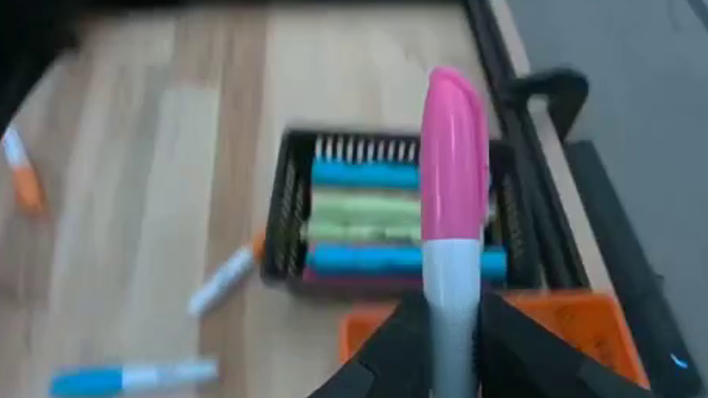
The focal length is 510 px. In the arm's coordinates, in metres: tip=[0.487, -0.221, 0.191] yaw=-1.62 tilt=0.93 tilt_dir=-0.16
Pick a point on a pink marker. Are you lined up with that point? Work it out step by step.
Pink marker: at (455, 129)
Spot straight below the gripper: (452, 308)
Error right in the image: about -0.002 m
Error up in the image: about 0.035 m
Image right, in the arm's axes = (cos(yaw), sin(yaw)) = (cos(-1.62), sin(-1.62)) = (-0.049, -0.999)
Image up, in the arm's axes = (-sin(yaw), cos(yaw)) = (0.999, -0.049)
Move = error right * image right + error up * image up = -0.002 * (-0.049, -0.999) + 0.035 * (0.999, -0.049) = (0.035, 0.000) m
Goal = tip + move = (0.487, -0.221) + (0.035, 0.000) = (0.522, -0.221) m
Distance to move = sqrt(0.035^2 + 0.000^2) = 0.035 m
Lined up (within 0.02 m)? 0.035 >= 0.02, so no
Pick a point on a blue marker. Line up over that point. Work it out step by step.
Blue marker: at (89, 383)
Spot straight below the gripper: (452, 308)
Error right in the image: about -0.153 m
Error up in the image: about 0.029 m, after correcting for the viewing angle (in raw pixels, the point is below the landing spot)
Image right, in the arm's axes = (cos(yaw), sin(yaw)) = (cos(-1.62), sin(-1.62)) = (-0.049, -0.999)
Image up, in the arm's axes = (-sin(yaw), cos(yaw)) = (0.999, -0.049)
Move = error right * image right + error up * image up = -0.153 * (-0.049, -0.999) + 0.029 * (0.999, -0.049) = (0.036, 0.151) m
Goal = tip + move = (0.487, -0.221) + (0.036, 0.151) = (0.523, -0.070) m
Distance to move = sqrt(0.036^2 + 0.151^2) = 0.155 m
Lined up to begin with (within 0.02 m)? 0.155 >= 0.02, so no
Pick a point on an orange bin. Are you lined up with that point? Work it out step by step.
Orange bin: at (579, 316)
Spot straight below the gripper: (452, 308)
Error right in the image: about 0.112 m
Error up in the image: about 0.066 m
Image right, in the arm's axes = (cos(yaw), sin(yaw)) = (cos(-1.62), sin(-1.62)) = (-0.049, -0.999)
Image up, in the arm's axes = (-sin(yaw), cos(yaw)) = (0.999, -0.049)
Move = error right * image right + error up * image up = 0.112 * (-0.049, -0.999) + 0.066 * (0.999, -0.049) = (0.060, -0.115) m
Goal = tip + move = (0.487, -0.221) + (0.060, -0.115) = (0.547, -0.336) m
Distance to move = sqrt(0.060^2 + (-0.115)^2) = 0.130 m
Lined up (within 0.02 m)? 0.130 >= 0.02, so no
